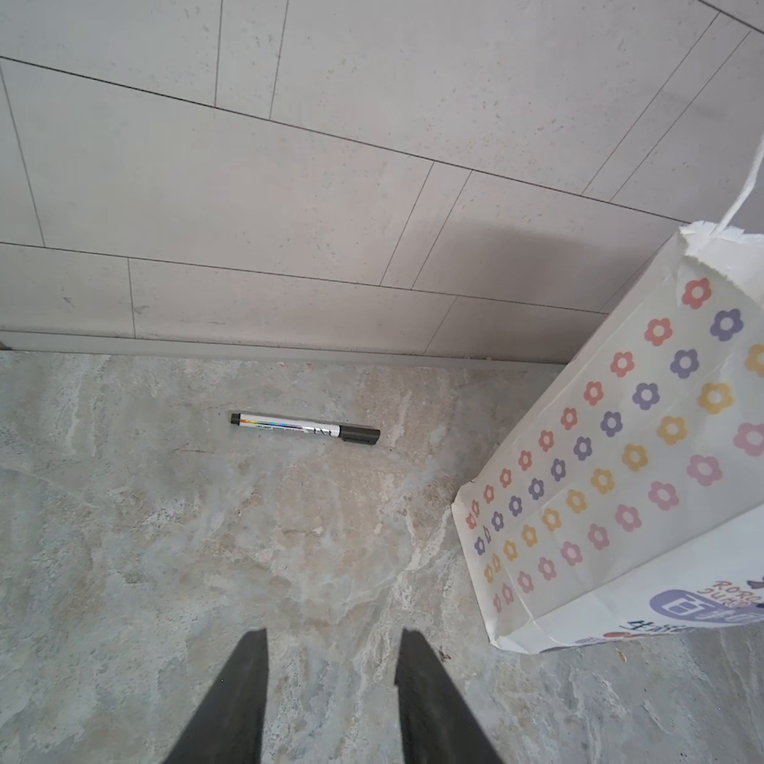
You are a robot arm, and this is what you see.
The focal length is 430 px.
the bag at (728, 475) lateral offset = Right: 17.9 cm
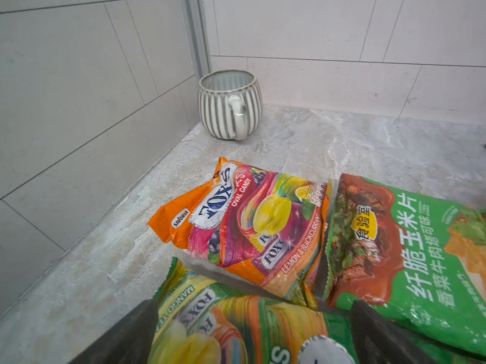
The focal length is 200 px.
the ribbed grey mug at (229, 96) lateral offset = Left: 2.8 cm
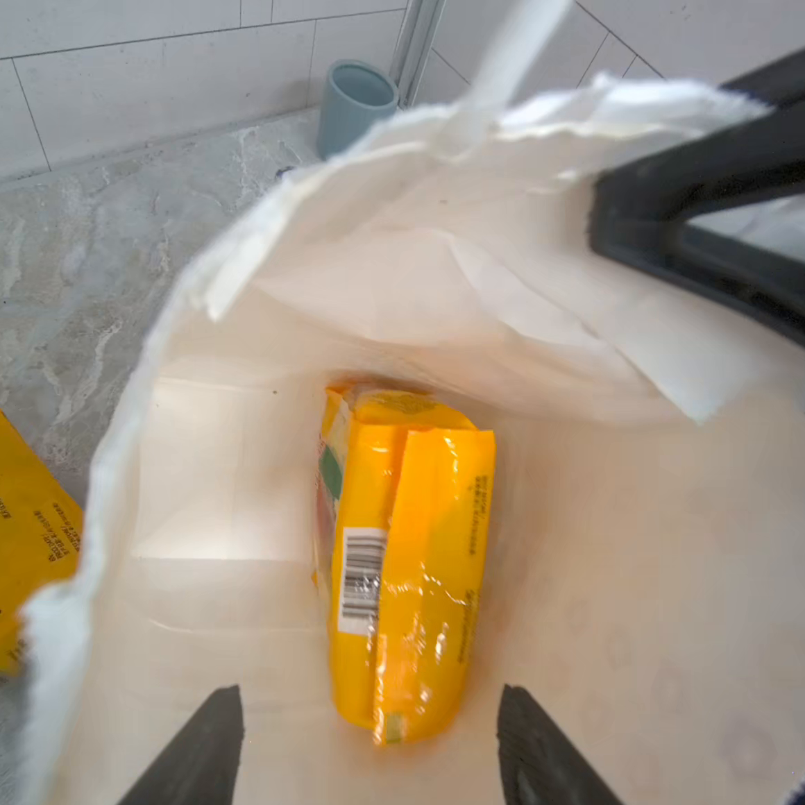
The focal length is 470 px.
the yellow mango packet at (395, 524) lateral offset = Right: 1.0 cm
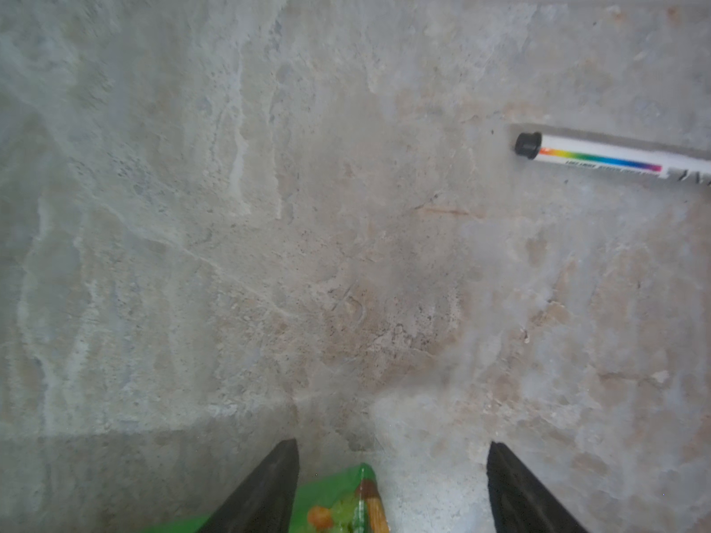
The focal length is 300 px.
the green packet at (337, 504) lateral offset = Left: 2.0 cm
